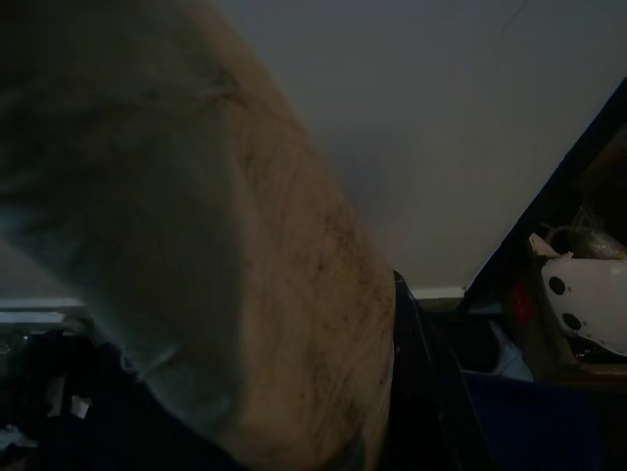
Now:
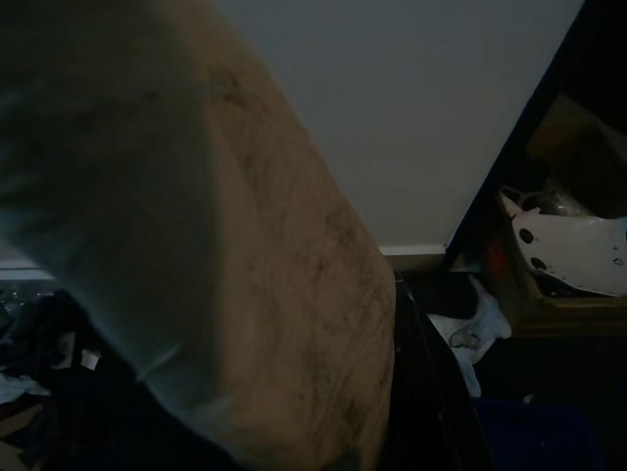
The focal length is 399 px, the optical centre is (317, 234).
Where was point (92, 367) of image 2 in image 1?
[82, 415]
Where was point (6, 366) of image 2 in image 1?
out of view
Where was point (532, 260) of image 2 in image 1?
[564, 316]
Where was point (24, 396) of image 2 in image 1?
[10, 449]
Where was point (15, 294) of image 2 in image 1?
[0, 337]
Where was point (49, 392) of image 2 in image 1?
[36, 444]
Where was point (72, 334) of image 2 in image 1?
[62, 378]
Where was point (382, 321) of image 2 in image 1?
on the gripper
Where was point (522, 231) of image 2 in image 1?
[553, 279]
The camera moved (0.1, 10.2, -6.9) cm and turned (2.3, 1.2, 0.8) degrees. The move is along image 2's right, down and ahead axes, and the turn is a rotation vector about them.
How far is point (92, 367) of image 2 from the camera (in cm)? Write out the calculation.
Same point in image 1: (82, 415)
Lens distortion: small
With the camera's turn undone = (82, 415) rotated by (-2.3, -1.2, -0.8) degrees = (69, 441)
Disparity in y = 441 − 367 = 74 px
Pixels from centre = 441 − 234 = 207 px
Depth = (focal length × move down − pixels from centre × move ahead) ÷ disparity = (399 × 10.2 − 207 × (-6.9)) ÷ 74 = (4069.8 − (-1428.3)) ÷ 74 = 5498.1 ÷ 74 = 74.3 cm
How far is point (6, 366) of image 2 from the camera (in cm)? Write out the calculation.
Same point in image 1: out of view, so can't triangulate
Estimated depth ≈ 70.1 cm
